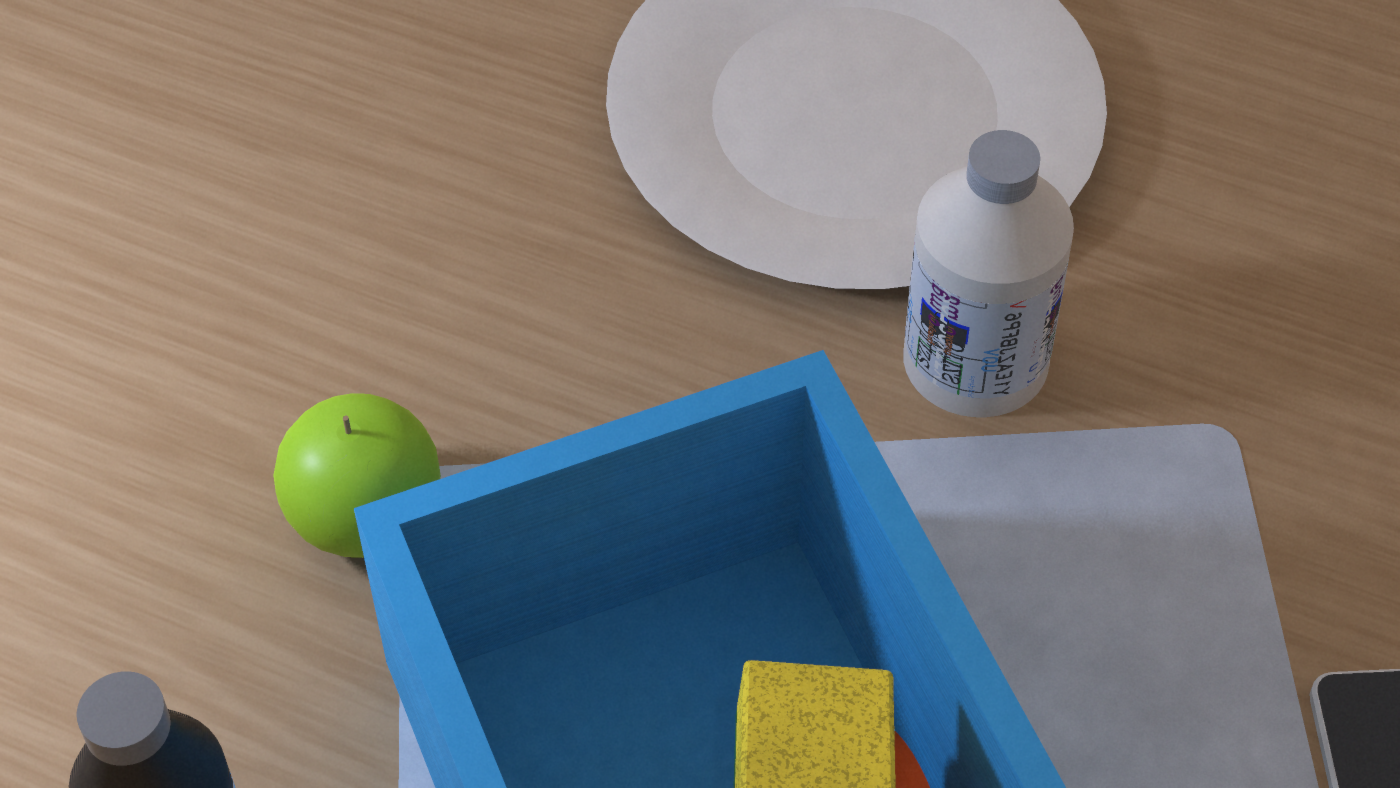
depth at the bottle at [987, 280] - 42.0 inches.
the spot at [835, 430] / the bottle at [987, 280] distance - 4.6 inches.
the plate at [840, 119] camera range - 49.1 inches.
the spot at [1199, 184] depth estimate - 48.3 inches.
